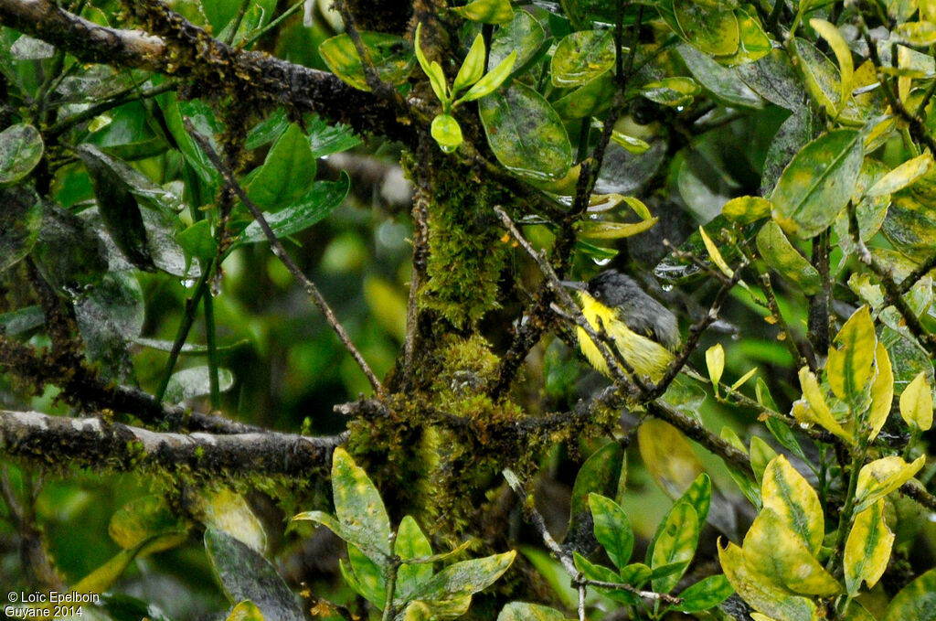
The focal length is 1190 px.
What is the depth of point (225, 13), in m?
0.715
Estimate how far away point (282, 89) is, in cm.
68.5
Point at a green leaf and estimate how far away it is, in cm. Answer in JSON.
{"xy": [117, 205], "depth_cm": 70.0}
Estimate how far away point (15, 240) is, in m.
0.679
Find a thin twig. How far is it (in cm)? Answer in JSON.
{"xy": [284, 257], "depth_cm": 62.8}
